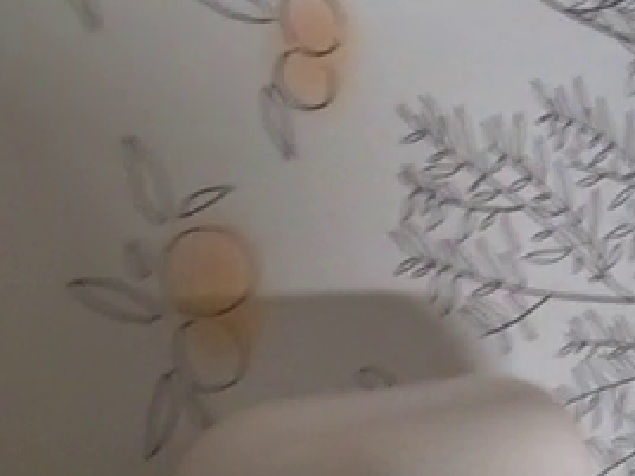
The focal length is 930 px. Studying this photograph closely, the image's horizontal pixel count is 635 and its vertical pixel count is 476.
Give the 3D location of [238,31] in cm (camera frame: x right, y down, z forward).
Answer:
(-1.0, -2.6, 12.0)

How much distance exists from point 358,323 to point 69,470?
44 mm

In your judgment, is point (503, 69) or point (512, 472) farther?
point (503, 69)

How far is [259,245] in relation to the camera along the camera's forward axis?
11.7 cm

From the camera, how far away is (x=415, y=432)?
0.339 feet

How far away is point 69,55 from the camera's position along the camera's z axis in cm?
10.7

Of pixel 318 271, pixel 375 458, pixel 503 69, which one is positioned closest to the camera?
pixel 375 458

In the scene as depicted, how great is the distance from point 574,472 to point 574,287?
42 mm

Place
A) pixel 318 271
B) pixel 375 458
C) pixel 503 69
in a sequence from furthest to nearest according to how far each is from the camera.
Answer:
pixel 503 69
pixel 318 271
pixel 375 458

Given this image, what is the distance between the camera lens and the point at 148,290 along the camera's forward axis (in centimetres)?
10.8

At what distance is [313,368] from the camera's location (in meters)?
0.120

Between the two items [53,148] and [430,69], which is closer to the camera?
[53,148]

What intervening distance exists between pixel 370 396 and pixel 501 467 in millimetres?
17

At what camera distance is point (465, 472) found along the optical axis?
0.342 feet

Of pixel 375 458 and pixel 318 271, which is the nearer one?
pixel 375 458

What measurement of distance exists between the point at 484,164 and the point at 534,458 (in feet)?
0.158

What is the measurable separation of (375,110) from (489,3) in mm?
29

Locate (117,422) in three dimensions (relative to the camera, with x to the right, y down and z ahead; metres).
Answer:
(-0.023, 0.021, 0.103)

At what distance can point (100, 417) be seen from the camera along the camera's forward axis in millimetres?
102

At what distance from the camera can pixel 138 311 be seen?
10.7cm

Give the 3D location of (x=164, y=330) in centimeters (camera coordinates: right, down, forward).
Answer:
(-1.8, 1.1, 10.8)

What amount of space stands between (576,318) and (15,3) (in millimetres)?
95

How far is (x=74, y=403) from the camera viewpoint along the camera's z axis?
0.331ft
